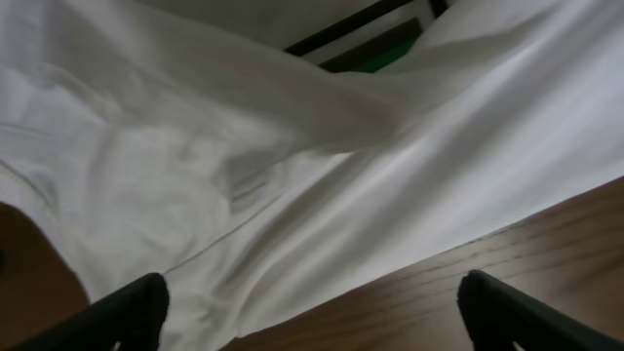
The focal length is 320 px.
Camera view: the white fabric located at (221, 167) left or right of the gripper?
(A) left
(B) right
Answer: (A)
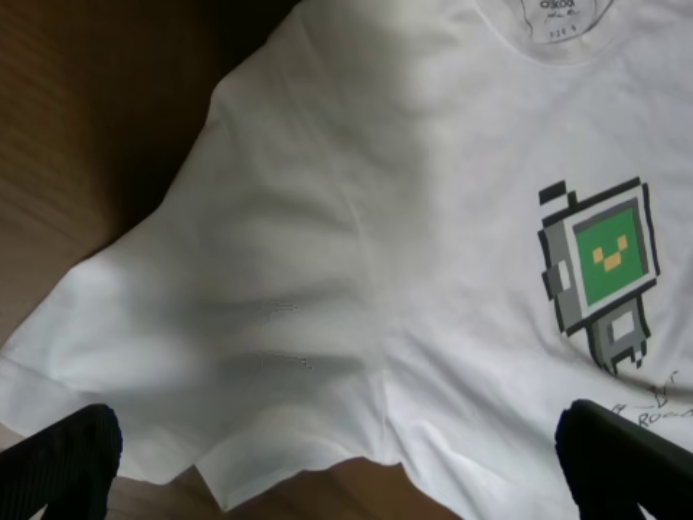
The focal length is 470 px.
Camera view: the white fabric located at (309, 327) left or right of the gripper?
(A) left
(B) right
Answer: (A)
